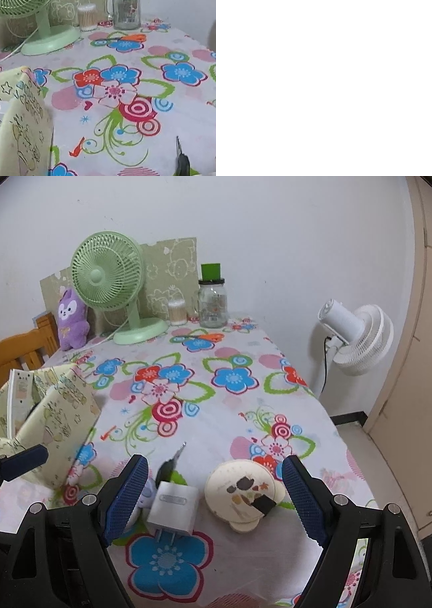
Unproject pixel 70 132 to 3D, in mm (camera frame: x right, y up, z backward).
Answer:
(-50, -57, -259)

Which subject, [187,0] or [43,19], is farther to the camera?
[187,0]

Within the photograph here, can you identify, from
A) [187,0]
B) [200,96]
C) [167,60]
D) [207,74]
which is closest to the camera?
[200,96]

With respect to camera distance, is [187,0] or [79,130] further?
[187,0]

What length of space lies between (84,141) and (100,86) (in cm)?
11.2

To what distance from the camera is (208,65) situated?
0.367 meters

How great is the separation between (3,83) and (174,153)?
0.701 feet

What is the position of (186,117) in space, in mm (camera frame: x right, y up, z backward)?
(105, -37, -256)

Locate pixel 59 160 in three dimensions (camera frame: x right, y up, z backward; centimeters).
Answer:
(-5.8, -8.1, -22.4)

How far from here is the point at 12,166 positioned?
0.127 metres

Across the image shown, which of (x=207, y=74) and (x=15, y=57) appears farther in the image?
(x=15, y=57)

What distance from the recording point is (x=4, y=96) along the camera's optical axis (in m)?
0.224

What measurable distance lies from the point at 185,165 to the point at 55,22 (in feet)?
1.971

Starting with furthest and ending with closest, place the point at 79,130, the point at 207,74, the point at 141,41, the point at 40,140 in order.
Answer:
the point at 141,41
the point at 207,74
the point at 79,130
the point at 40,140

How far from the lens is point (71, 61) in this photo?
43.4 centimetres

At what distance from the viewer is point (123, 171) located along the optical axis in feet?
0.660

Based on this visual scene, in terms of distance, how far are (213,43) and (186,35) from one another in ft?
1.386

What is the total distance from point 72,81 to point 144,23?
1.189 feet

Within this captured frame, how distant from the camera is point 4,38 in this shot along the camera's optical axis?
60.7cm

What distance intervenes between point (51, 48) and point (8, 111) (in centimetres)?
37.3

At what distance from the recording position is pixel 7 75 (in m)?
0.216

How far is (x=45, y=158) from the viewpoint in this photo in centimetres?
20.6

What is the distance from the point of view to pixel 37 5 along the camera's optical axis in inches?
16.71
